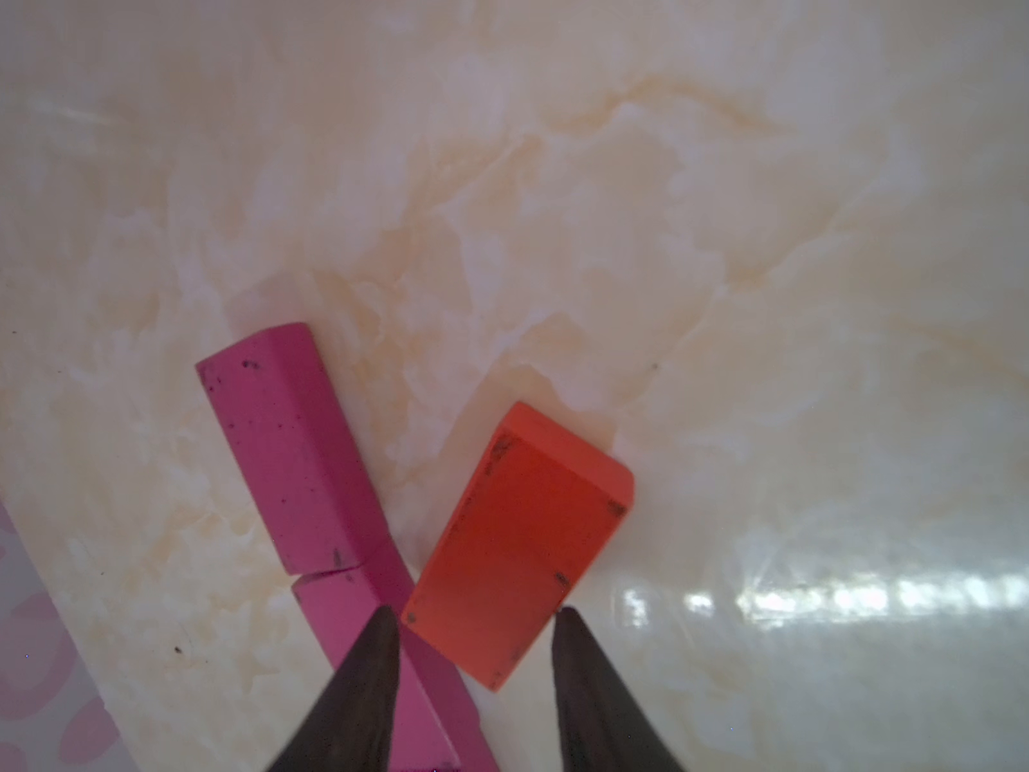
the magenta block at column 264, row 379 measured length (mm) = 59
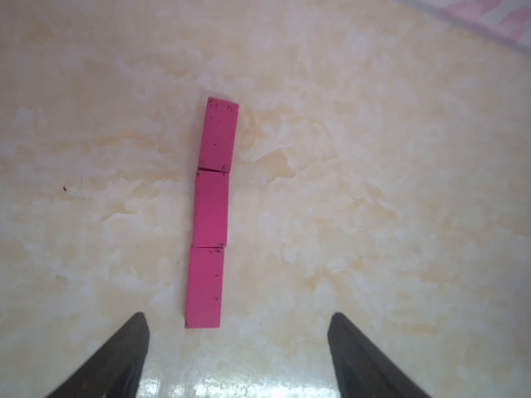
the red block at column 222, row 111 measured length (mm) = 59
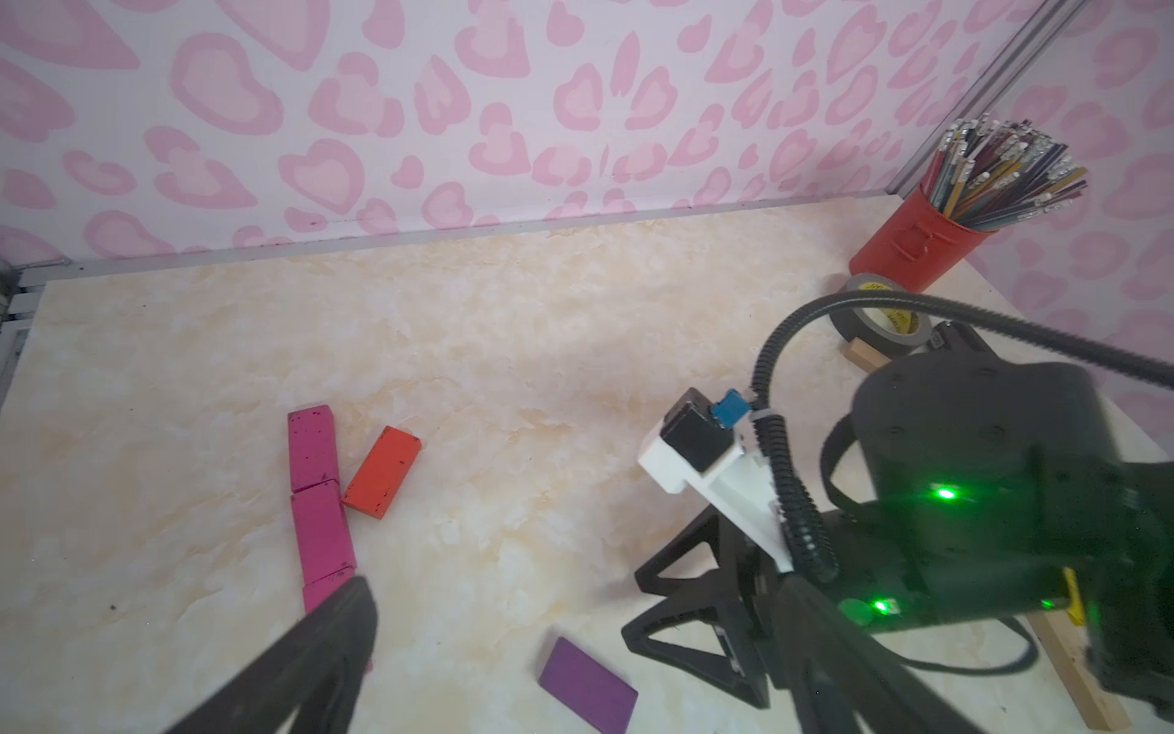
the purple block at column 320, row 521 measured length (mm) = 59
